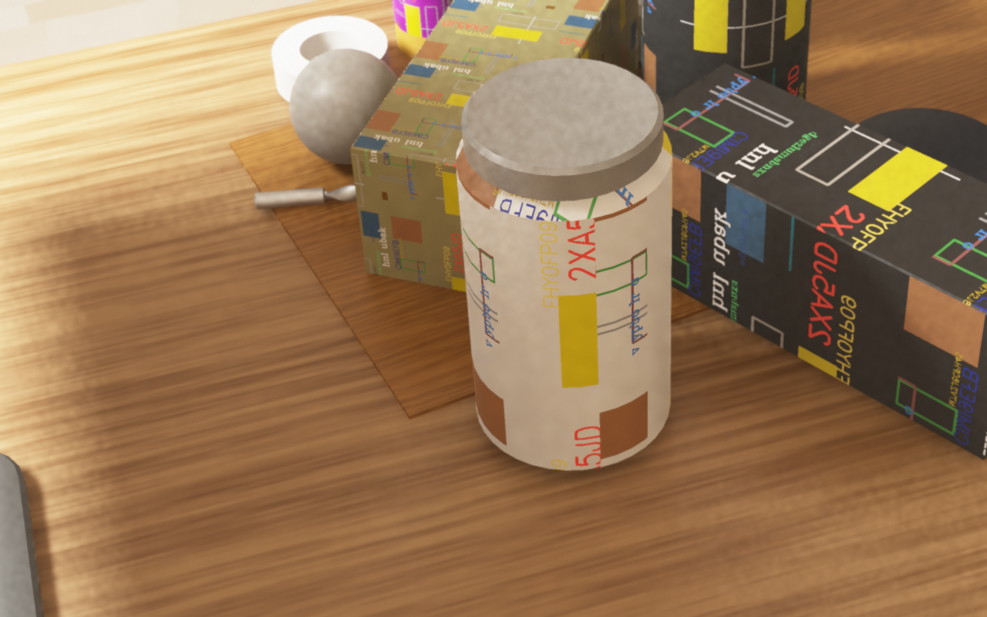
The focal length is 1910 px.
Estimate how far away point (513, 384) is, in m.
0.749
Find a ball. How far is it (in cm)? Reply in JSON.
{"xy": [338, 100], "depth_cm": 90.8}
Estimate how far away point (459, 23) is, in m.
0.907
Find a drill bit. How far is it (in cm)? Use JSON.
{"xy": [303, 197], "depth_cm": 91.9}
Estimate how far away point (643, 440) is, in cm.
77.5
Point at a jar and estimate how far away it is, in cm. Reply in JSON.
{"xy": [567, 261], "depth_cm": 69.9}
